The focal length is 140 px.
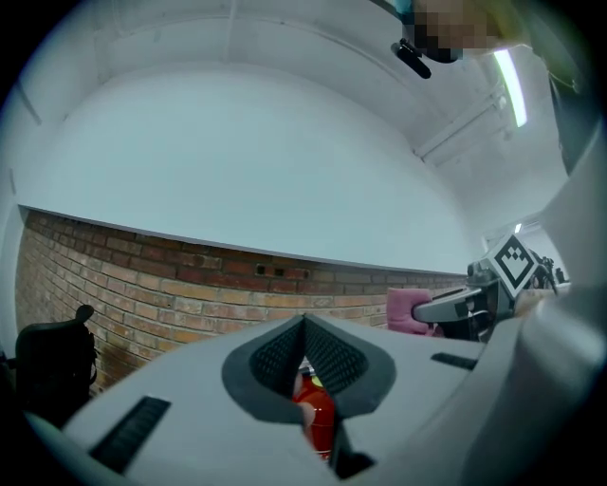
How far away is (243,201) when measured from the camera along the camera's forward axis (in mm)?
445

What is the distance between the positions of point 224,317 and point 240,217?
1.225ft

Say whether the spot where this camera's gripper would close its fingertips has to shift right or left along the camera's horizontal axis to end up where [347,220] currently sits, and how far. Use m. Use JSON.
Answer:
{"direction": "right", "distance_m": 0.178}

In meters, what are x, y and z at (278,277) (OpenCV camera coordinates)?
(-0.101, 0.138, 0.576)

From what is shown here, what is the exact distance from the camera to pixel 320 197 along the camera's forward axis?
0.555 m

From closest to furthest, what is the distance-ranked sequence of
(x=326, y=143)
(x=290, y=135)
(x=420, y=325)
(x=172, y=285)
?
(x=420, y=325) < (x=172, y=285) < (x=290, y=135) < (x=326, y=143)

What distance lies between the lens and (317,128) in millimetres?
671

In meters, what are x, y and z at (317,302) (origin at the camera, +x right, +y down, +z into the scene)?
(0.063, 0.258, 0.608)

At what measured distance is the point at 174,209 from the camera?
36.1cm

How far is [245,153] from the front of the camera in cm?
48.3

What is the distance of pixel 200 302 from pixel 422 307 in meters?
0.634

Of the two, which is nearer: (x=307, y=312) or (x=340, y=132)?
(x=307, y=312)

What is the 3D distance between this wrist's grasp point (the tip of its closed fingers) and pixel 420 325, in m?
0.167

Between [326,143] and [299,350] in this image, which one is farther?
[326,143]

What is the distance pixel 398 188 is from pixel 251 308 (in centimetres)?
108.4

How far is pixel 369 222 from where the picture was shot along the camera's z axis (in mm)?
628

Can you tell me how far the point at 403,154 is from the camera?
1.050m

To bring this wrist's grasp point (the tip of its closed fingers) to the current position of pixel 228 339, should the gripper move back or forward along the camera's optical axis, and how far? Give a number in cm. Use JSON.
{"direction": "back", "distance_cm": 4.4}

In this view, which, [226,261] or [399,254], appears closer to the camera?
[226,261]

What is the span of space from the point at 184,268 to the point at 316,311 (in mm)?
569

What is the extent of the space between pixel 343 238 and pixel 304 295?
0.952 ft

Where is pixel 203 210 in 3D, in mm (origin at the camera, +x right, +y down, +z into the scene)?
(-314, -107, 395)

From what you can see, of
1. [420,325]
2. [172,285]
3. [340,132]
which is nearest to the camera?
[420,325]

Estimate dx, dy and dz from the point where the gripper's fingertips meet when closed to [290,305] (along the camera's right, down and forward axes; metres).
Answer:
(-0.059, 0.199, 0.455)

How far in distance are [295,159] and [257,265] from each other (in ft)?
1.535

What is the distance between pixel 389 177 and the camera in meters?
0.804

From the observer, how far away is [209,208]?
1.319ft
